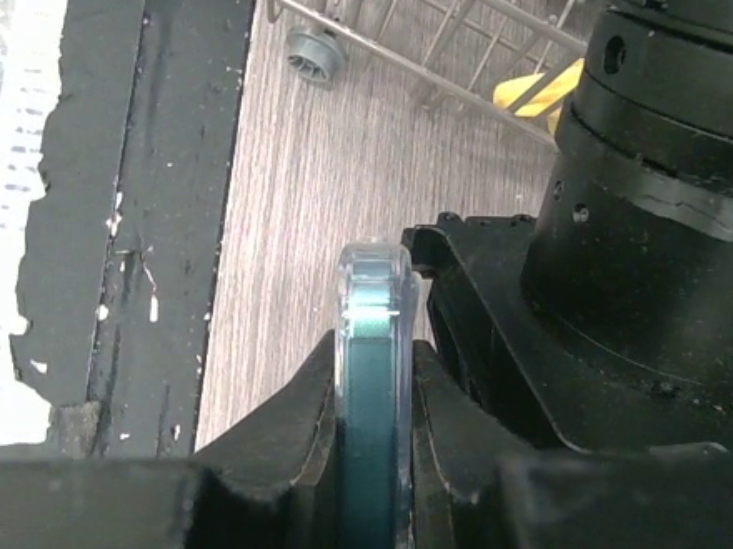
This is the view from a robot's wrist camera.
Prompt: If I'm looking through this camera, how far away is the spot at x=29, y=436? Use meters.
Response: I'd estimate 0.357 meters.

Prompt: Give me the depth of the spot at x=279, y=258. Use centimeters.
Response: Roughly 38.2 centimeters from the viewpoint.

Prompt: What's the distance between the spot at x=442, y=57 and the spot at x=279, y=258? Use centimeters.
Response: Just about 15.9 centimeters.

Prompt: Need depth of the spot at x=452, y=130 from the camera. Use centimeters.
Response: About 39.9 centimeters.

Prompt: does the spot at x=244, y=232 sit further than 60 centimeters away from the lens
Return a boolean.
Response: false

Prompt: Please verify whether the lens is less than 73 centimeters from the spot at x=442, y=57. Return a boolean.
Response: true

